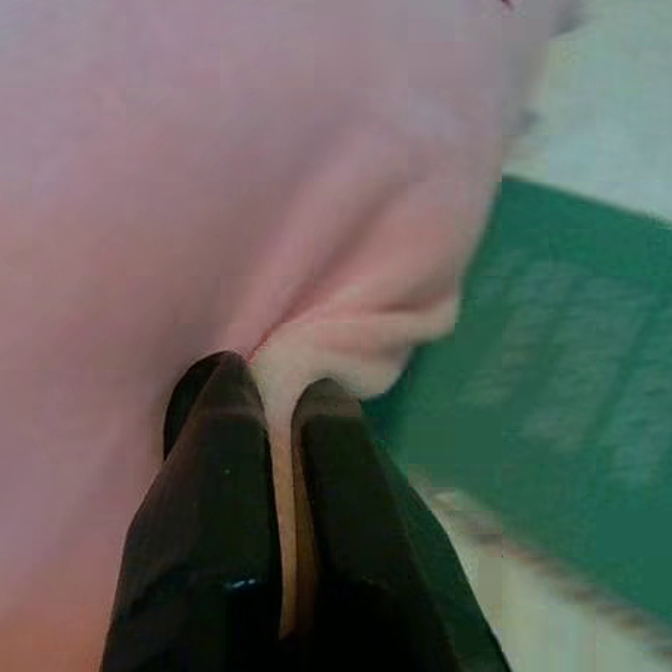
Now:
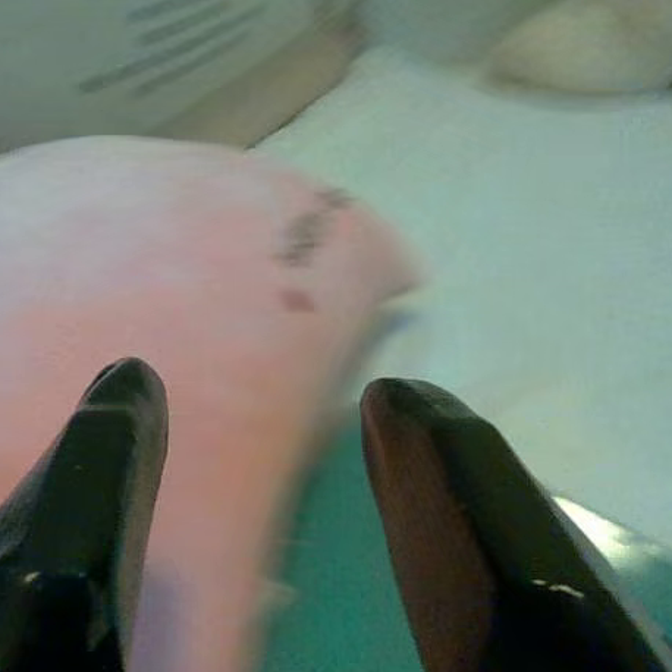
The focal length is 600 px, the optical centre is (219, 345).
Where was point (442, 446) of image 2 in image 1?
on the gripper
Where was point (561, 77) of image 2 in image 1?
out of view
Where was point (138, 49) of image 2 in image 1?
out of view
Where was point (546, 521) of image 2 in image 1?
on the gripper
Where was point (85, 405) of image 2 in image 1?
on the gripper
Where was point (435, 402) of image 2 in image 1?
on the gripper
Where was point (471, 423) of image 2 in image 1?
on the gripper
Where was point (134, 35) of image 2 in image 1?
out of view
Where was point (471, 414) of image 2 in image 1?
on the gripper
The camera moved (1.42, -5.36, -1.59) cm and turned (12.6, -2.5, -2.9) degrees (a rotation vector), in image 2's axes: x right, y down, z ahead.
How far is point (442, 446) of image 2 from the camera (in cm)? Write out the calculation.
In image 1: it moves with the camera, so can't triangulate
Estimated depth ≈ 7.5 cm
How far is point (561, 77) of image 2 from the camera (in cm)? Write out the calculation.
In image 1: out of view, so can't triangulate
Estimated depth ≈ 85.8 cm
